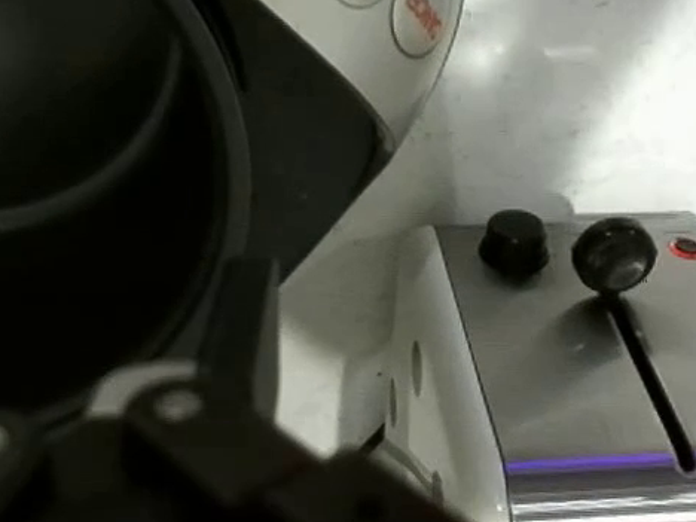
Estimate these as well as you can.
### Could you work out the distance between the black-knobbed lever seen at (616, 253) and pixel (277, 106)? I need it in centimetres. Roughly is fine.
18

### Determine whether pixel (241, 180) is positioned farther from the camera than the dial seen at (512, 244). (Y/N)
N

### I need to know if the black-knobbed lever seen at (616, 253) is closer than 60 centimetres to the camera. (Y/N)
Y

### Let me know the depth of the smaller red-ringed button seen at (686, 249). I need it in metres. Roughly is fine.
0.46

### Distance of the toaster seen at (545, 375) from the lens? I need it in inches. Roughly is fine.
16

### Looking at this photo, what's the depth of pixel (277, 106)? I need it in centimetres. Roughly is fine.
28

